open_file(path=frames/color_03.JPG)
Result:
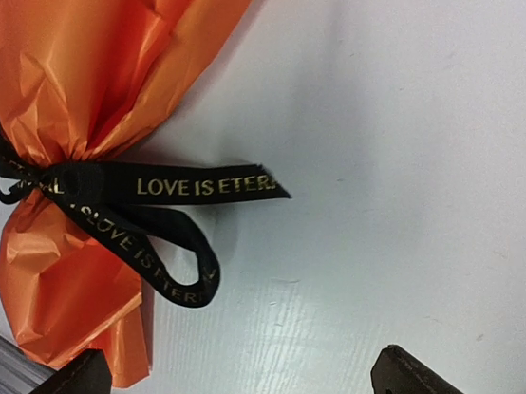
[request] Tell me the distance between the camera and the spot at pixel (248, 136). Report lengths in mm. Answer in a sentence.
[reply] The spot at pixel (248, 136) sits about 223 millimeters away.
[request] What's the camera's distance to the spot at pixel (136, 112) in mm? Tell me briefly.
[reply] Somewhere near 172 millimeters.
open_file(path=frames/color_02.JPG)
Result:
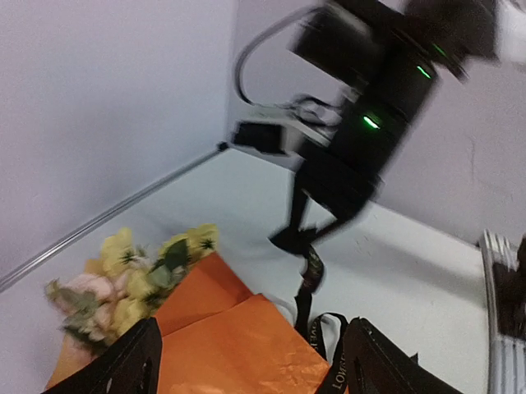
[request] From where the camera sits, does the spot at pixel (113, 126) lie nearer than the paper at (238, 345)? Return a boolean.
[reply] False
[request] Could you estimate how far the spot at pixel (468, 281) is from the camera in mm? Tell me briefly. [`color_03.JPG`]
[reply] Roughly 198 millimeters.
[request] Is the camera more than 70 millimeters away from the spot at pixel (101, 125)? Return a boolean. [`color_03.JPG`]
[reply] True
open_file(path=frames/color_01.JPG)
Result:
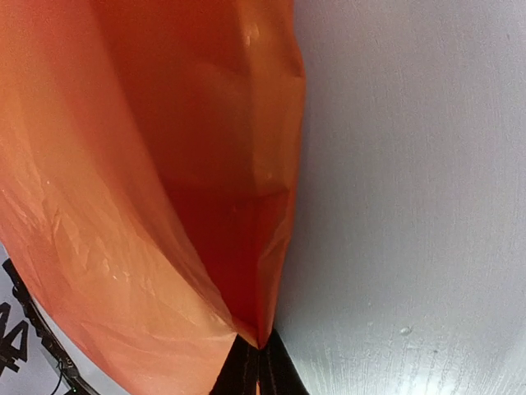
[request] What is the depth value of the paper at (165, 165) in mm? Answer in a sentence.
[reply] I'd estimate 90 millimeters.
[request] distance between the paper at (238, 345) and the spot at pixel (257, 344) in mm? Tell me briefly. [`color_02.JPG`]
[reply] Looks like 23 millimeters.
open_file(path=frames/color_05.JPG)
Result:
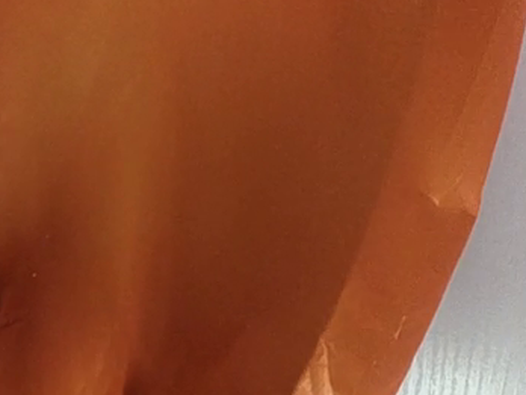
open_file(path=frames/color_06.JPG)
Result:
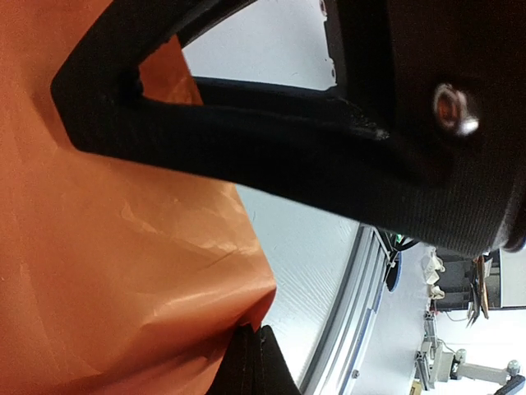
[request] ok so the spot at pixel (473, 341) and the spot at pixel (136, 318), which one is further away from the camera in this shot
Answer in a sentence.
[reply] My answer is the spot at pixel (473, 341).
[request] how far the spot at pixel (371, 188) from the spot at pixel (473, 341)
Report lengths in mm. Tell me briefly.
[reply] Somewhere around 3040 millimeters.
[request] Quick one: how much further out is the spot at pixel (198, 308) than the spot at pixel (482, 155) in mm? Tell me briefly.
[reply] Just about 46 millimeters.
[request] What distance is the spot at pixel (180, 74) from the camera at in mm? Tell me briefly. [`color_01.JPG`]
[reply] Looks like 76 millimeters.
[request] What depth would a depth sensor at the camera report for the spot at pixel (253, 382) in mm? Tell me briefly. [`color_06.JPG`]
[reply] 60 millimeters.
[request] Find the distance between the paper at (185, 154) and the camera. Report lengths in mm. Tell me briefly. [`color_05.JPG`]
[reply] About 153 millimeters from the camera.
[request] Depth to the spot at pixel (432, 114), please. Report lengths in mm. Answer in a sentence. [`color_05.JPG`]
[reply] That's 137 millimeters.
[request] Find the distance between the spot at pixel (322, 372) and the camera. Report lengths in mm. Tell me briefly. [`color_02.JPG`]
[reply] 262 millimeters.
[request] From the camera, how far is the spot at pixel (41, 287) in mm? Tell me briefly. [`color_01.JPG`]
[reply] Looks like 240 millimeters.
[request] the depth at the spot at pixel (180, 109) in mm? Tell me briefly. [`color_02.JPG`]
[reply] Depth: 575 millimeters.
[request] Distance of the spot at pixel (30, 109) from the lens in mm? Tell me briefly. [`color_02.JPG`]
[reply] Around 301 millimeters.
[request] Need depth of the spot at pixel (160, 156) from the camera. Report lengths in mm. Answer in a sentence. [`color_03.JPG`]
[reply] It's 230 millimeters away.
